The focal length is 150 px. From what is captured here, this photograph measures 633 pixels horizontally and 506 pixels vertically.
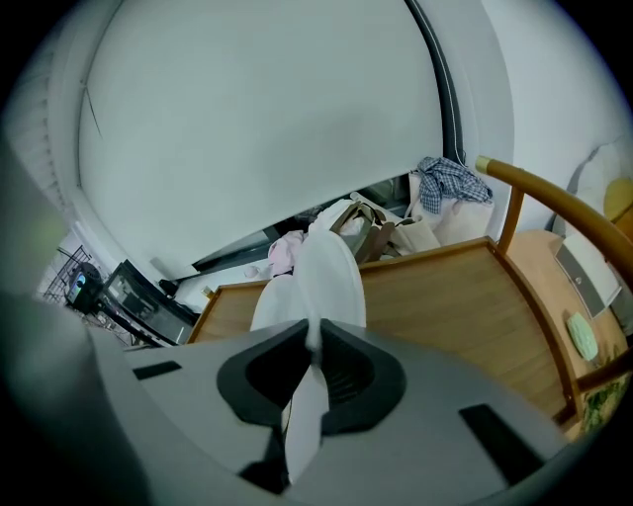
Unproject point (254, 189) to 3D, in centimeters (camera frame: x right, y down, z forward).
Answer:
(-26.6, -26.1, 57.3)

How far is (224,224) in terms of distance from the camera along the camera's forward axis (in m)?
0.692

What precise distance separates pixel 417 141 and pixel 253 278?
3.025 ft

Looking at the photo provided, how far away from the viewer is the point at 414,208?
54.5 cm

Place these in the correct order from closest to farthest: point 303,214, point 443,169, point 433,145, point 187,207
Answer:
point 443,169, point 433,145, point 187,207, point 303,214

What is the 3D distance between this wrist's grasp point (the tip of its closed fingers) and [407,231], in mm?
356

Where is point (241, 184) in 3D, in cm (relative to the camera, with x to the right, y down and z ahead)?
(-31.9, -28.1, 55.6)

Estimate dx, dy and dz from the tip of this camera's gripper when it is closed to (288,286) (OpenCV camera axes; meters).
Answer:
(-0.046, 0.009, 0.153)

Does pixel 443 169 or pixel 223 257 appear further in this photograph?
pixel 223 257

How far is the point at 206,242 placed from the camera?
778 mm

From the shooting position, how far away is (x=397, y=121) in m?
0.383

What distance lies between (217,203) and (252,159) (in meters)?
0.285

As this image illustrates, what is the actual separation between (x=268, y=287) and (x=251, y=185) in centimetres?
47.6

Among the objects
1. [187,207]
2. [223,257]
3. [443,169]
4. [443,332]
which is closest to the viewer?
[443,332]

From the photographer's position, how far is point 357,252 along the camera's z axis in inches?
18.11

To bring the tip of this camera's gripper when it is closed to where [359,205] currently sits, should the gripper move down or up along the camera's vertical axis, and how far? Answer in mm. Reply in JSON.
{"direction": "up", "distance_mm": 213}

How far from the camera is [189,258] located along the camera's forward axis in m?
0.867

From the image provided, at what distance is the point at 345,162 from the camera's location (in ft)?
1.646

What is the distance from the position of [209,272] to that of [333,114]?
1.451 m

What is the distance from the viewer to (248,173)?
525 mm

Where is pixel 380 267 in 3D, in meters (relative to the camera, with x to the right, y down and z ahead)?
(0.103, 0.027, 0.236)

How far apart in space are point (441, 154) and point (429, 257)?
570 millimetres

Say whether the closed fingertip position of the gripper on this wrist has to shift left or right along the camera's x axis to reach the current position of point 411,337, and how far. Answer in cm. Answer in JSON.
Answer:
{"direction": "right", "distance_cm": 12.3}

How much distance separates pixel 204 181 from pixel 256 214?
291 millimetres

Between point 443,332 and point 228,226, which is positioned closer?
point 443,332

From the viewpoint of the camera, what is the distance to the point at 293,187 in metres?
0.571
